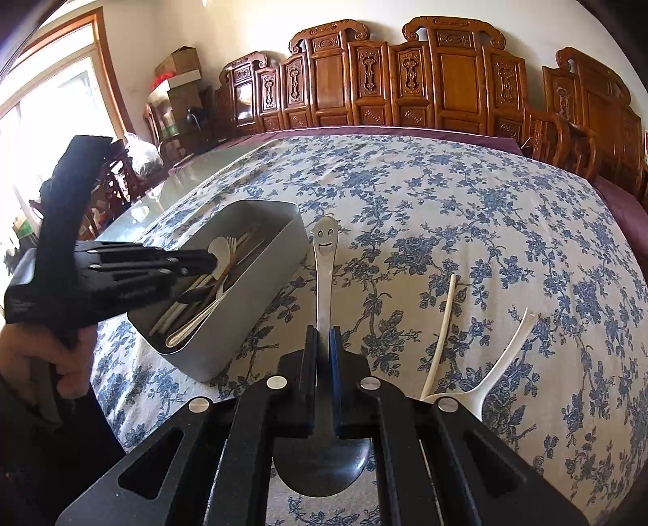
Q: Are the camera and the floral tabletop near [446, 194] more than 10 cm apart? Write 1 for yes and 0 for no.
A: 1
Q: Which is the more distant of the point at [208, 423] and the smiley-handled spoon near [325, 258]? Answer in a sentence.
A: The smiley-handled spoon near [325, 258] is the farther one.
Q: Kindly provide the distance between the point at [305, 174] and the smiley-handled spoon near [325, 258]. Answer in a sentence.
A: I'd say 35.6 cm.
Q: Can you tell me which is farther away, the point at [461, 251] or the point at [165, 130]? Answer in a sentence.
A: My answer is the point at [165, 130].
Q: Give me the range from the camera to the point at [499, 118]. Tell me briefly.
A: About 76.4 cm.
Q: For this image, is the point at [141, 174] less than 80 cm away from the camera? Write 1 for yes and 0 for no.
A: 0
